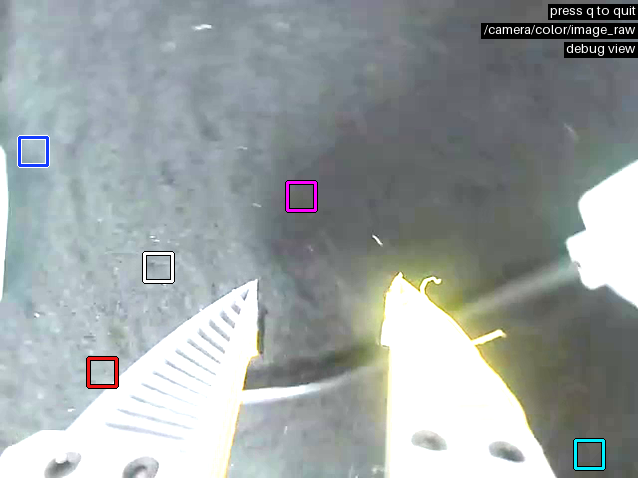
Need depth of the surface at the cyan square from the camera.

15.1 cm

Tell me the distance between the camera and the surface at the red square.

14.3 cm

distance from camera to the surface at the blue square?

12.6 cm

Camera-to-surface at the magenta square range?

13.0 cm

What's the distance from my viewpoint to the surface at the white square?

13.5 cm

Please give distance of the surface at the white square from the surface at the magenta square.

4.8 cm

